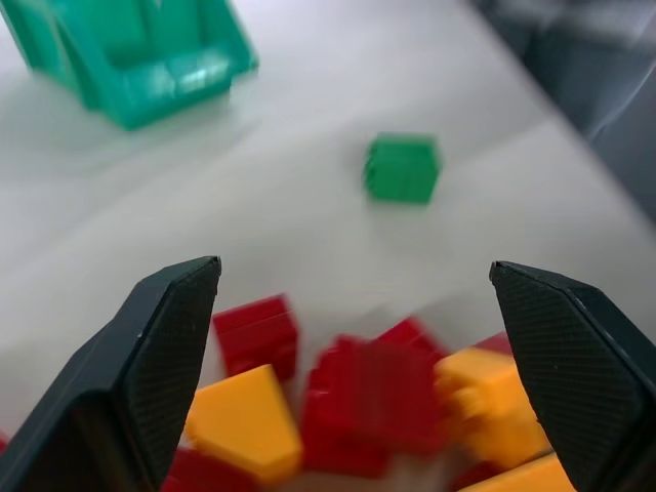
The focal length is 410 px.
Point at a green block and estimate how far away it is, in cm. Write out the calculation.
Position in the image: (402, 169)
Edges: (364, 165), (439, 171)
Span in pixels = sqrt((439 - 364)^2 + (171 - 165)^2) = 75 px
Physical span ≈ 4.4 cm
Distance from the camera = focal length * physical span / span in pixels = 410 * 4.4 / 75 = 24.1 cm
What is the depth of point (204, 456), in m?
0.127
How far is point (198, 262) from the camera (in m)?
0.093
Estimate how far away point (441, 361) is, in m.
0.153
